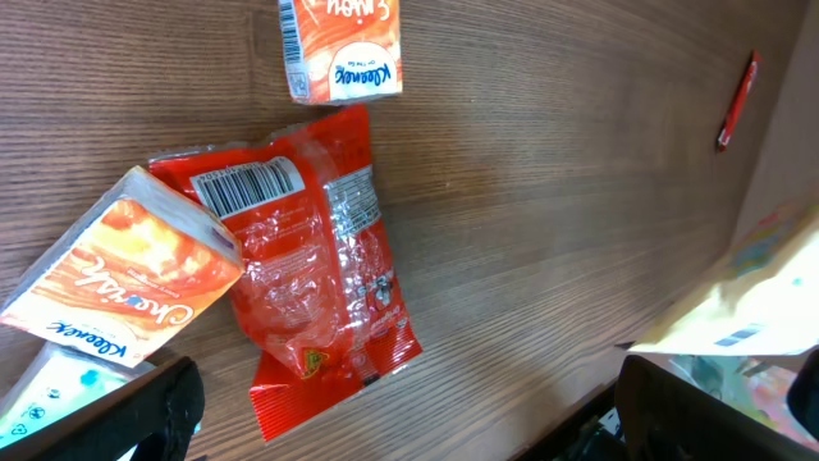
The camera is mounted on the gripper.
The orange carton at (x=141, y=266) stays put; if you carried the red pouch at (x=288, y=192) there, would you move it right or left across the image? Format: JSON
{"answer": "left"}

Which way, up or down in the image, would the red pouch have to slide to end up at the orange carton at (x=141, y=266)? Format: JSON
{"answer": "down"}

